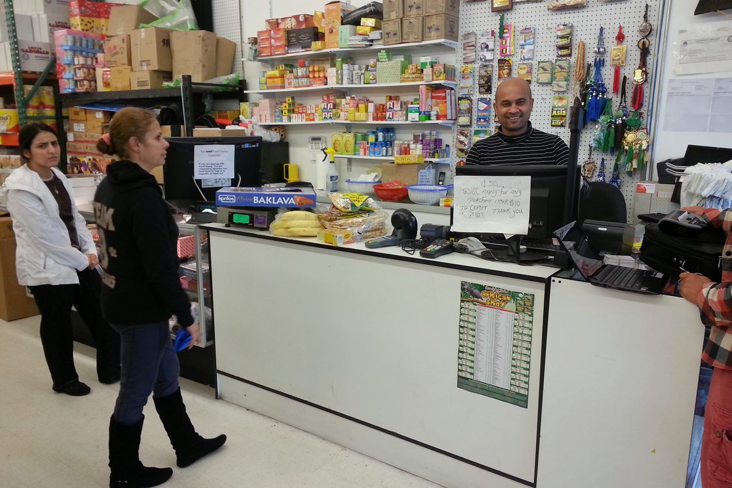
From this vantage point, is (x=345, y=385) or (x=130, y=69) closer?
(x=345, y=385)

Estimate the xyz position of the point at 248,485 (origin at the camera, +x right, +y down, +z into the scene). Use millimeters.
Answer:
(-499, 1022, 2361)

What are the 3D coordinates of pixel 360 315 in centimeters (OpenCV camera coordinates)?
(-2, 31, 242)

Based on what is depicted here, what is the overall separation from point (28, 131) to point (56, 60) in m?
3.55

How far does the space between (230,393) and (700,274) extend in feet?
7.71

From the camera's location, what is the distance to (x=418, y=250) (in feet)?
7.48

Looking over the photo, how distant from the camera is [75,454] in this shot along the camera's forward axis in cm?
261

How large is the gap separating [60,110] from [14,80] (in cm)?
57

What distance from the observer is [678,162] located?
138 inches

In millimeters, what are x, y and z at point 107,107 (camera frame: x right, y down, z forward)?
(-2687, -1415, 5781)

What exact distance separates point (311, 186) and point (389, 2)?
5.51 ft

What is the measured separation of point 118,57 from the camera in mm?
5566

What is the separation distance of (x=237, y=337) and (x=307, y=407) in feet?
1.77

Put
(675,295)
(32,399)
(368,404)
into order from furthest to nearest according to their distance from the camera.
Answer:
1. (32,399)
2. (368,404)
3. (675,295)

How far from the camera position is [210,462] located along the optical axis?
252 cm

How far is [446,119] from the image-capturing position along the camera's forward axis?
4.25 meters

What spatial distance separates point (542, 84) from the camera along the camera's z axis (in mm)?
3980

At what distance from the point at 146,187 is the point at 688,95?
332 cm

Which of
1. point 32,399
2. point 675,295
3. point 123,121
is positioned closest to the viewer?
point 675,295

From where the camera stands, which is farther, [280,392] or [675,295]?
[280,392]

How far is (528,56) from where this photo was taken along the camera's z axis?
4.02 metres

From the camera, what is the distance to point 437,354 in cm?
221

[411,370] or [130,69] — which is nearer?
[411,370]
